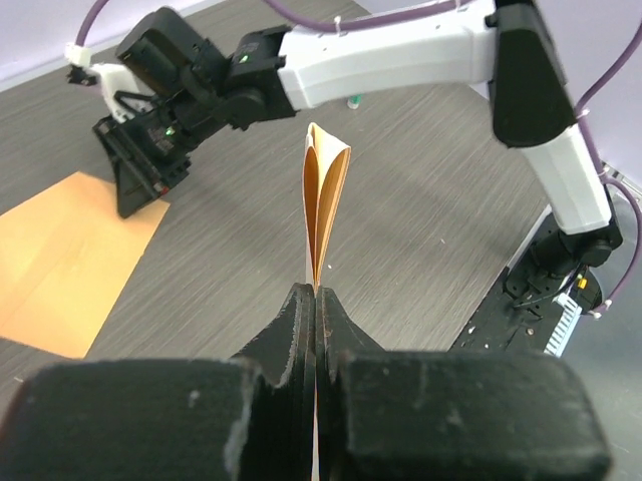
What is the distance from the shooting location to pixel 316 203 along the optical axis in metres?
0.121

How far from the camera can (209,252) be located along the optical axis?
0.508m

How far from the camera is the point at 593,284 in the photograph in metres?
0.619

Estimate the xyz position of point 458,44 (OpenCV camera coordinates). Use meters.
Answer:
(0.106, -0.153, 0.302)

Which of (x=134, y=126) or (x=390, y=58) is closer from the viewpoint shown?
(x=390, y=58)

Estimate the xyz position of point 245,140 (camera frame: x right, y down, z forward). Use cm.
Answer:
(-11.7, -15.6, 60.2)

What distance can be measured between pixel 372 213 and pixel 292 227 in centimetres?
12.6

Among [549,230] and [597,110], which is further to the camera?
[597,110]

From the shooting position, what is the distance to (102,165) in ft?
1.742

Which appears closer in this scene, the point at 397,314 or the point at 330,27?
the point at 330,27

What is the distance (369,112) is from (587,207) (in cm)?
37.9

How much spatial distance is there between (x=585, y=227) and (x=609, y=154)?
1.301ft

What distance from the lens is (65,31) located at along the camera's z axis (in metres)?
0.602

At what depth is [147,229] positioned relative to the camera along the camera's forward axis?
0.503m

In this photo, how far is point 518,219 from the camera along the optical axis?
648 millimetres

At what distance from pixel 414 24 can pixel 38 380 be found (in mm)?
352

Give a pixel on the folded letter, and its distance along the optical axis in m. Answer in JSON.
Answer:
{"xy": [323, 200], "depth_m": 0.120}

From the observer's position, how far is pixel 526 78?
0.302 meters
